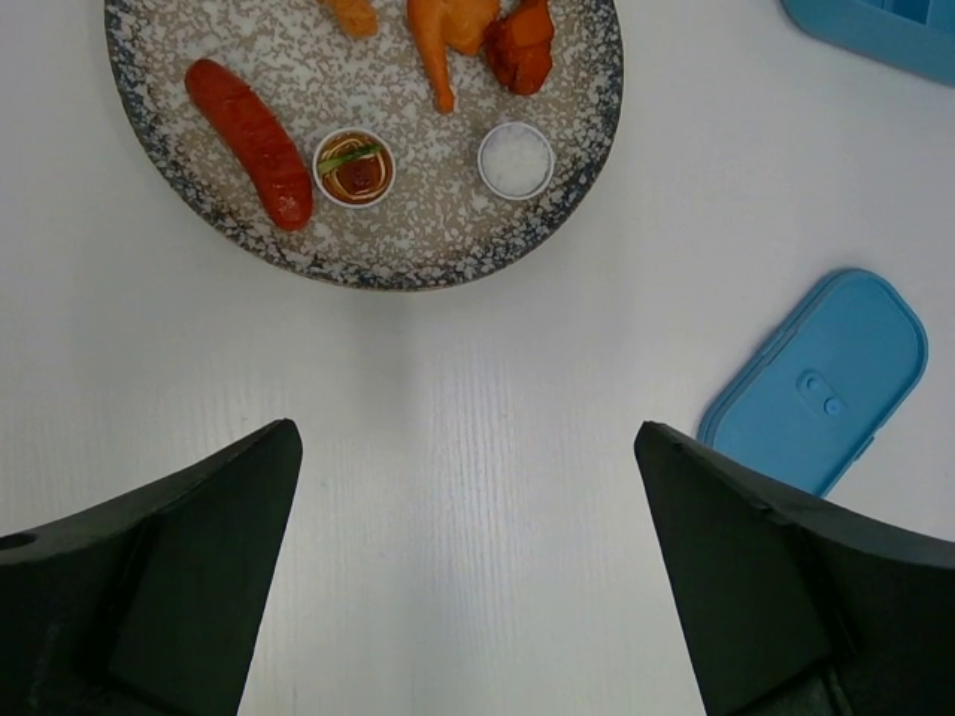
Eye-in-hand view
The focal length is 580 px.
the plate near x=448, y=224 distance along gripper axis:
8 in
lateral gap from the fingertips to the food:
left by 4 in
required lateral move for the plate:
left
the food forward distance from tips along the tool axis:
7 in
